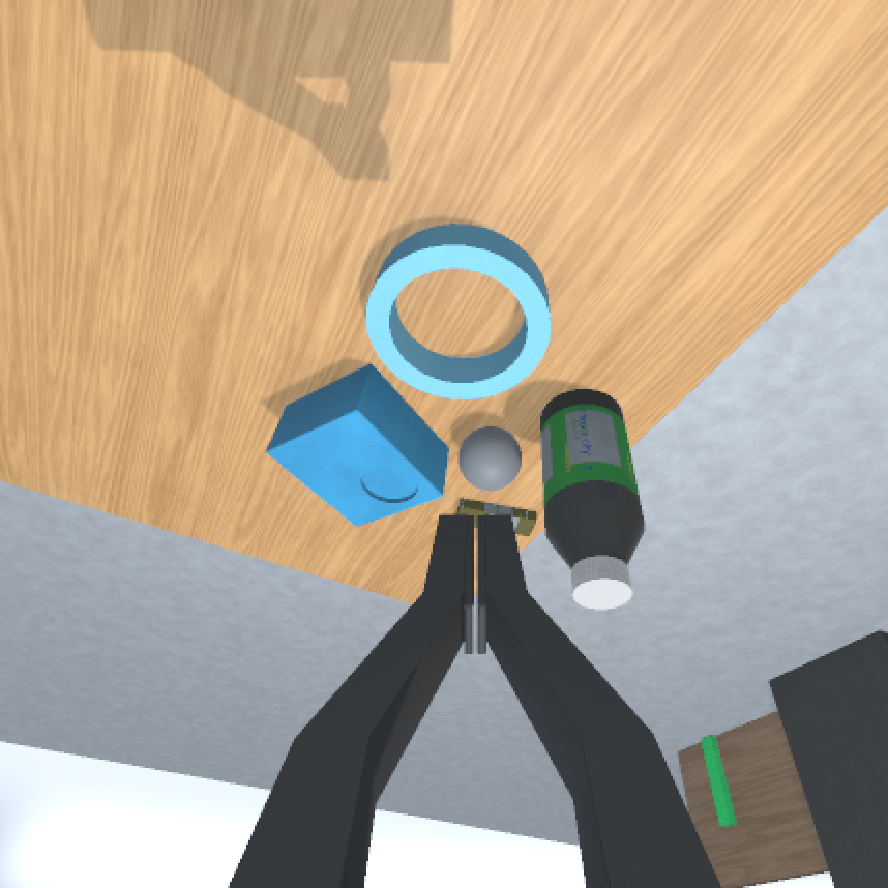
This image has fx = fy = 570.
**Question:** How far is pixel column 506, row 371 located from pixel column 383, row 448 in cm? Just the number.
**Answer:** 8.9

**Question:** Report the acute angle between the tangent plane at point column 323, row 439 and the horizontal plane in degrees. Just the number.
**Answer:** 1

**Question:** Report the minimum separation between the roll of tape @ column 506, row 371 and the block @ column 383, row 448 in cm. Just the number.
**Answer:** 2.3

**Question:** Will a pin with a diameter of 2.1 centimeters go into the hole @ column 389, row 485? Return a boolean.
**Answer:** true

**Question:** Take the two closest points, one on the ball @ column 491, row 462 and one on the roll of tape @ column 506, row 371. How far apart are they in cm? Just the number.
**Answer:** 3.5

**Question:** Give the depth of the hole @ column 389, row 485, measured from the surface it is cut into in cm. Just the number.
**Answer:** 0.3

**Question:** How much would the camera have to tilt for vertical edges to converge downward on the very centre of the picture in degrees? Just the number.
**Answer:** 47

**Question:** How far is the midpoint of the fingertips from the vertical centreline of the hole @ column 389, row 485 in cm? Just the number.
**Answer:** 16.9

